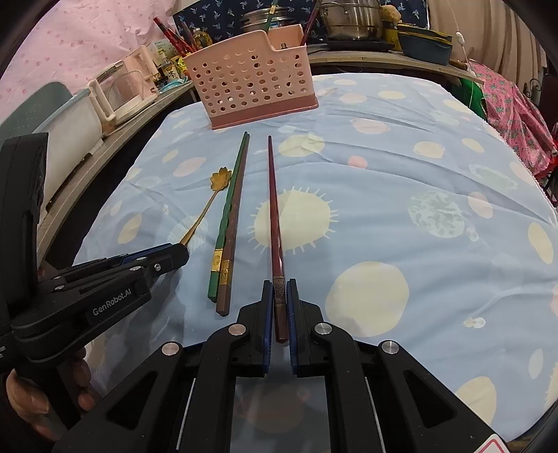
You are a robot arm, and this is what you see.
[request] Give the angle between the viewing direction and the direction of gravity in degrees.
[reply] 41
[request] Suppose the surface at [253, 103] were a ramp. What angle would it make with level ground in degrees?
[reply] 88
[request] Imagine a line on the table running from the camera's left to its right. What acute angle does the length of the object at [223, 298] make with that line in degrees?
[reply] 86
